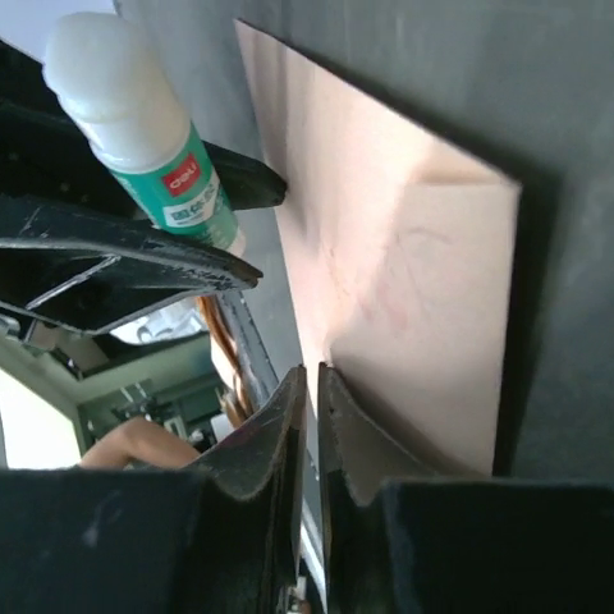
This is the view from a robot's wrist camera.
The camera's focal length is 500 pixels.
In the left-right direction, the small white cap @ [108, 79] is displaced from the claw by 0.030 metres to the left.
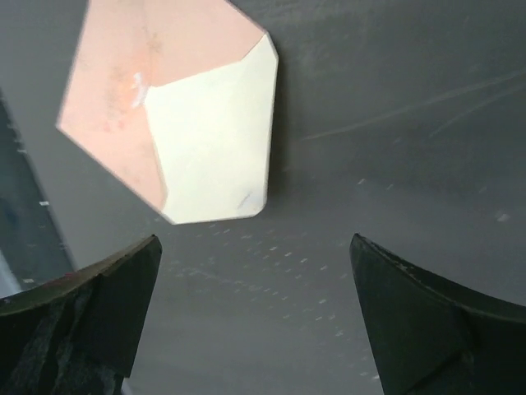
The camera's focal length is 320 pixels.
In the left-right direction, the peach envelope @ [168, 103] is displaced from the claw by 0.060 metres to the left.
